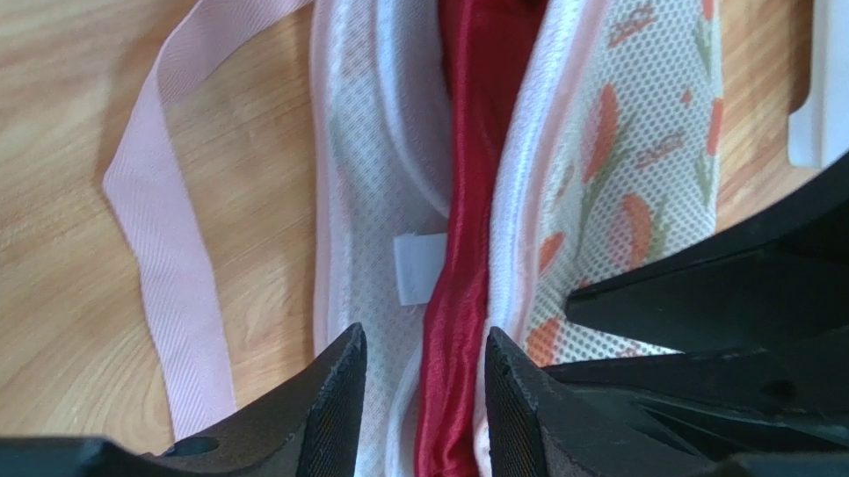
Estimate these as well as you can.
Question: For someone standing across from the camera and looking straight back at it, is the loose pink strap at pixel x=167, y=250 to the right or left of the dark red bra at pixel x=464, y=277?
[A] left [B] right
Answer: [B]

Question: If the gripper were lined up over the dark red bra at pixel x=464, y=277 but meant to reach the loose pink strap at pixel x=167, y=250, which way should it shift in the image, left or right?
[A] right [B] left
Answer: [B]

